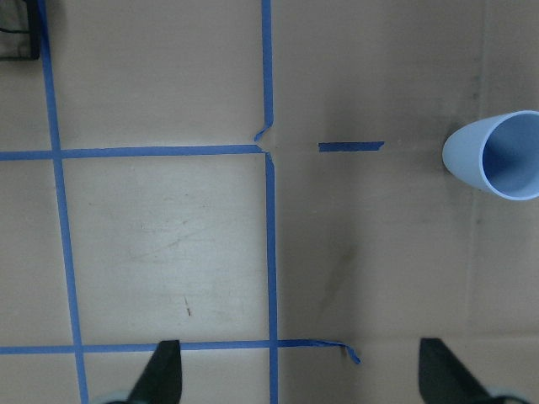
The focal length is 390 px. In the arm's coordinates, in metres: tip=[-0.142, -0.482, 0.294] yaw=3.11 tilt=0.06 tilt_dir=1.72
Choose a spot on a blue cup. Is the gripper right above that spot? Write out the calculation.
Blue cup: pixel (498, 155)
Going straight down, the gripper lands at: (279, 210)
Gap right in the picture ≈ 0.241 m
Gap up in the picture ≈ 0.064 m
Picture right, in the arm's axes = (cos(yaw), sin(yaw)) = (cos(3.11), sin(3.11)) = (-1.000, 0.032)
Picture up, in the arm's axes = (-sin(yaw), cos(yaw)) = (-0.032, -1.000)
Move = gap right * picture right + gap up * picture up = 0.241 * (-1.000, 0.032) + 0.064 * (-0.032, -1.000) = (-0.243, -0.056) m
Goal = tip + move = (-0.142, -0.482) + (-0.243, -0.056) = (-0.385, -0.538) m
Length of the move = sqrt((-0.243)^2 + (-0.056)^2) = 0.249 m
Lined up (within 0.02 m)? 0.249 >= 0.02, so no
